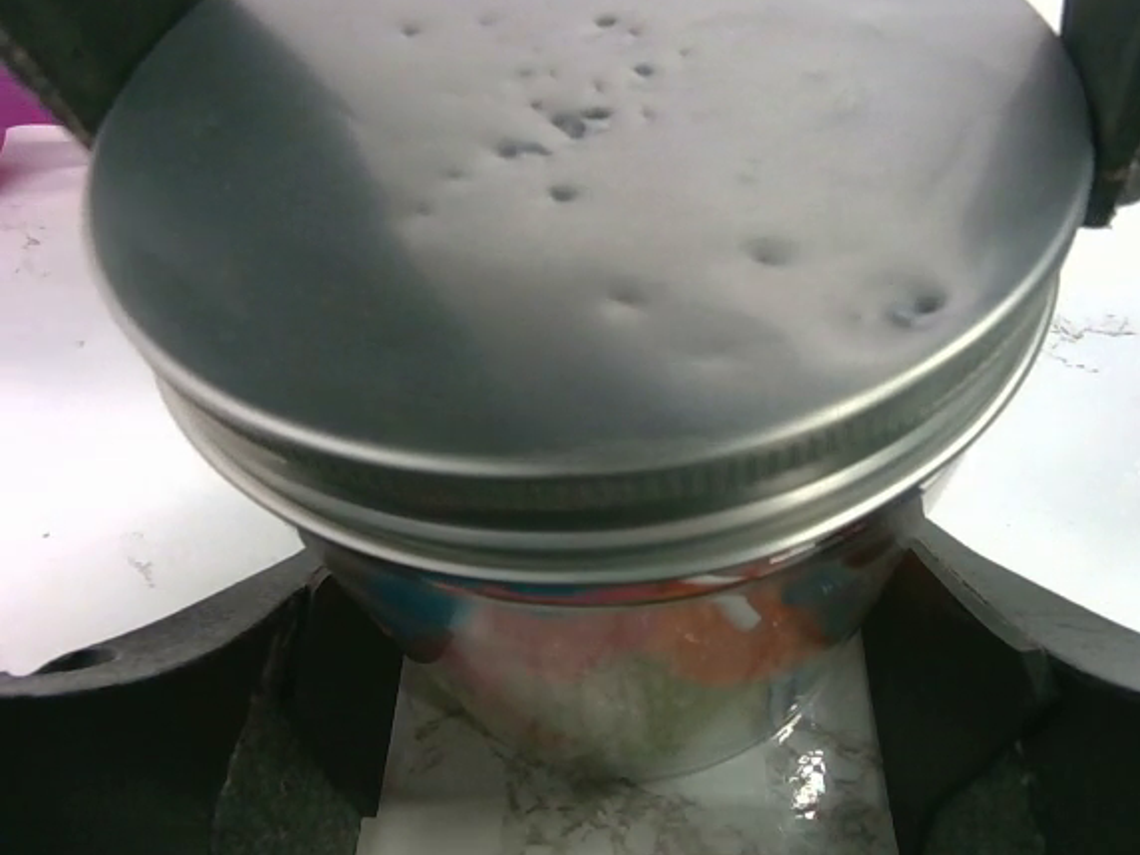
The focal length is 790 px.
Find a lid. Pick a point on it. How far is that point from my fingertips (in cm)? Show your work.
Where the fingertips would meet: pixel (640, 513), depth: about 14.9 cm
Lid: pixel (565, 222), depth: about 5.5 cm
Ahead = object depth - fingertip depth = 5.5 - 14.9 = -9.4 cm
Right of the fingertips: about -0.4 cm
Down from the fingertips: about -3.2 cm
Straight-line distance = sqrt(ahead^2 + right^2 + down^2) = sqrt((-9.4)^2 + (-0.4)^2 + (-3.2)^2) = 9.9 cm
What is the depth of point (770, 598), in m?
0.067
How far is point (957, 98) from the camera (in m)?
0.061
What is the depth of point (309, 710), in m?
0.097
